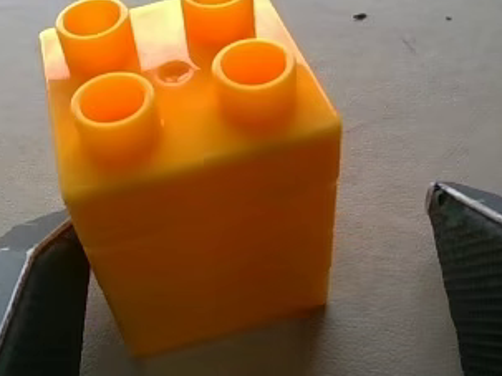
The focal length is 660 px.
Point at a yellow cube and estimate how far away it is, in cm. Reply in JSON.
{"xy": [194, 118], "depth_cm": 8.0}
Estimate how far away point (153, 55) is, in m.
0.092
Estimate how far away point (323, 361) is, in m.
0.095
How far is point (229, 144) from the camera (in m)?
0.076
